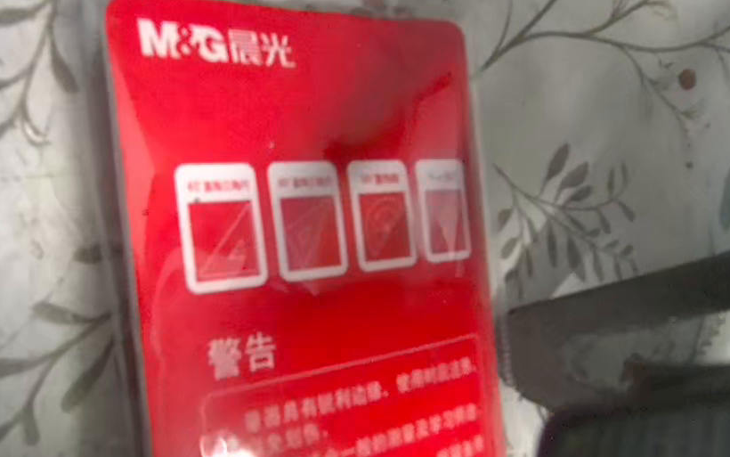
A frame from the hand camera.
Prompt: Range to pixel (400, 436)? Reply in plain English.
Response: Somewhere near 109 millimetres.

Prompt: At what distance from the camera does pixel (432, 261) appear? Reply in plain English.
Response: Depth: 118 millimetres.

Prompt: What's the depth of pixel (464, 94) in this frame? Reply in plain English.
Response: 130 millimetres, roughly.

